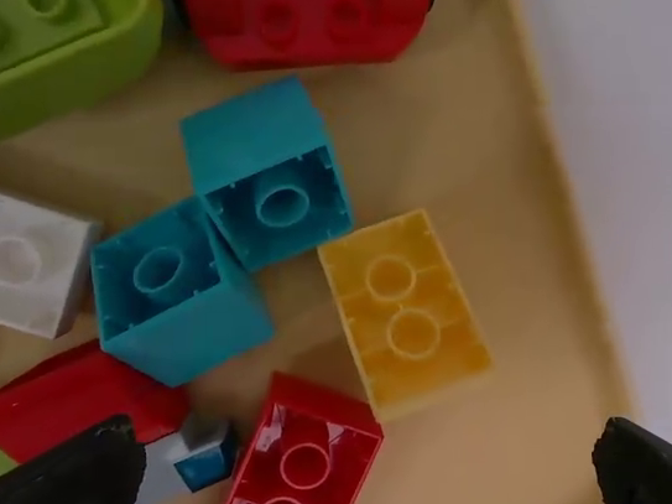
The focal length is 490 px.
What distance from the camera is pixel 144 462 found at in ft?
0.325

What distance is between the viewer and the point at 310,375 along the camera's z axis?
5.76 inches

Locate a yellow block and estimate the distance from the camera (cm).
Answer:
(406,320), 12.3 cm

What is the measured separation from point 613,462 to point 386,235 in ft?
0.249

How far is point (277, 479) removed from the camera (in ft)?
0.422

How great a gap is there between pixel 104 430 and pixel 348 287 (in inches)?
2.59

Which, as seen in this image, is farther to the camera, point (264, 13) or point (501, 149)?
point (501, 149)

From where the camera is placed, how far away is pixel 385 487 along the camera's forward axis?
0.151m

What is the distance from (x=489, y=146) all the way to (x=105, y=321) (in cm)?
11.2

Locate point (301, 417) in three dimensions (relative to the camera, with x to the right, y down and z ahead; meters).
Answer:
(-0.009, 0.045, 0.129)

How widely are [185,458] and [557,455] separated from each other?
117mm

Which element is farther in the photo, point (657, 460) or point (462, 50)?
point (462, 50)

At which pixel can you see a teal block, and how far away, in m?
(256, 140), 0.113 m

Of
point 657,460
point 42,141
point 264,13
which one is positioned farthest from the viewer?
point 42,141

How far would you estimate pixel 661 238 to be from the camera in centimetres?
15.1

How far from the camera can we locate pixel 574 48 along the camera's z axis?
0.471 feet

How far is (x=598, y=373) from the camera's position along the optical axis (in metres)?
0.149

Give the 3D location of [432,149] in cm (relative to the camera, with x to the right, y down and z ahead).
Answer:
(2.8, -3.0, 14.1)

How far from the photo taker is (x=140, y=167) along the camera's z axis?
13.7cm
